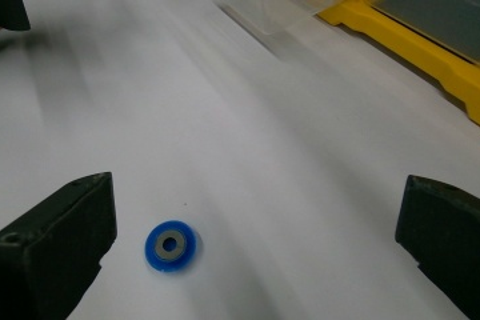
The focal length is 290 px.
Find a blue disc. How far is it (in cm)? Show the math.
Position in the image: (171, 247)
Edges: (146, 246), (195, 246)
Span in pixels = 195 - 146 = 49 px
Real span ≈ 2.9 cm
Depth = focal length × real span / span in pixels = 290 × 2.9 / 49 = 17.2 cm
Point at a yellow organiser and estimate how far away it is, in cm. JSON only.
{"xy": [447, 35], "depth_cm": 20.5}
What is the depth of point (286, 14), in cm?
23.7
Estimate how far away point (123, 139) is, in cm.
22.3
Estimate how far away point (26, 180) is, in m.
0.210
